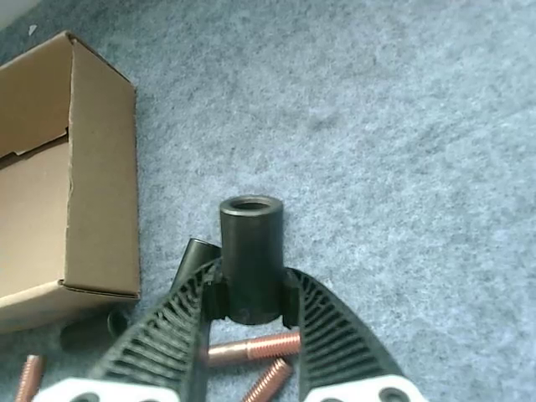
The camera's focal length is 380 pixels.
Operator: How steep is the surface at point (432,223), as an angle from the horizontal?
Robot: Approx. 0 deg
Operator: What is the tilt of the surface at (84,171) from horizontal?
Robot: Approx. 90 deg
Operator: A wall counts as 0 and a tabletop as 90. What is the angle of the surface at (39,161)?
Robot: Approx. 89 deg
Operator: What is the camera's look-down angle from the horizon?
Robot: Approx. 60 deg
